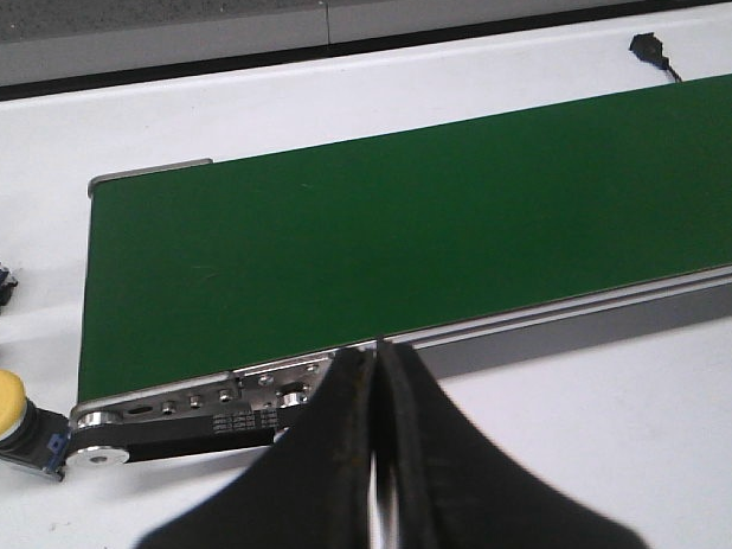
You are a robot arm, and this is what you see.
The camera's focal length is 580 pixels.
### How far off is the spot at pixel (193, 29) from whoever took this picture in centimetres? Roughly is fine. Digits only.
50

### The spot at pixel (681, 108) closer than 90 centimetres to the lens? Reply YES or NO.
YES

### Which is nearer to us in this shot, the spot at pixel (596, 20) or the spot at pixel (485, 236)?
spot at pixel (485, 236)

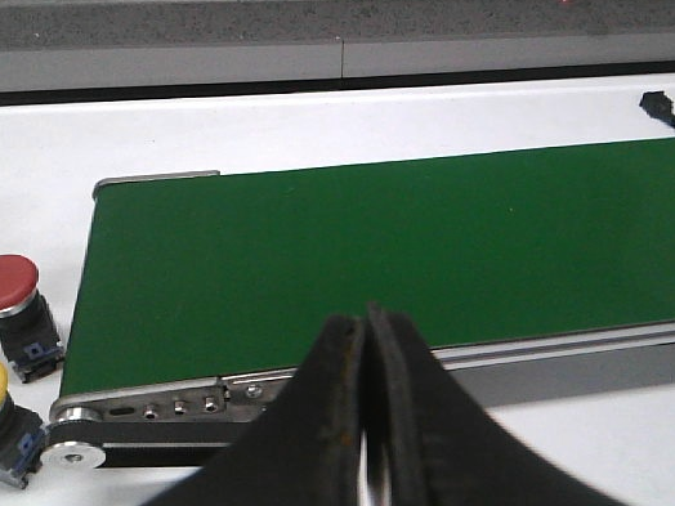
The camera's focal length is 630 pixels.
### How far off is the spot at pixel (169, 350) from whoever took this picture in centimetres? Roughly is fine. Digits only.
33

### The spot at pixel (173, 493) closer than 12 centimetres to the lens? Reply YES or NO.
YES

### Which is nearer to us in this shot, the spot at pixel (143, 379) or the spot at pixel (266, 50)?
spot at pixel (143, 379)

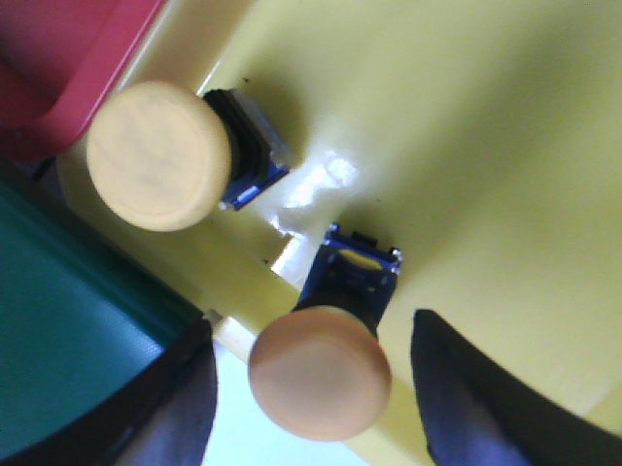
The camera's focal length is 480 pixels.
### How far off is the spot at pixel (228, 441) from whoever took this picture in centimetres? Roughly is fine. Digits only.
22

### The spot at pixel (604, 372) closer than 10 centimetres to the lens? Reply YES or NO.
NO

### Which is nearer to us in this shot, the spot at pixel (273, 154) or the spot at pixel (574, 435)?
spot at pixel (574, 435)

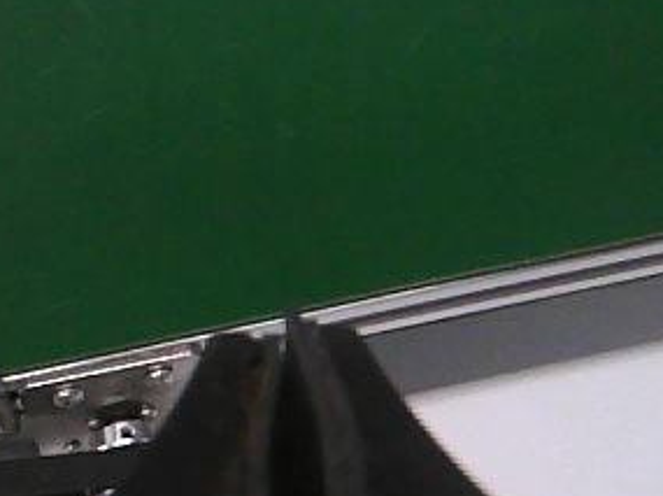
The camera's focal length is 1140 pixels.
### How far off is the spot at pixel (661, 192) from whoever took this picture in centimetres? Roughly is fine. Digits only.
33

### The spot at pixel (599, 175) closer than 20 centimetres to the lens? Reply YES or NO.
NO

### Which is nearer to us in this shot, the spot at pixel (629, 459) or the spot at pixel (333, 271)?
spot at pixel (333, 271)

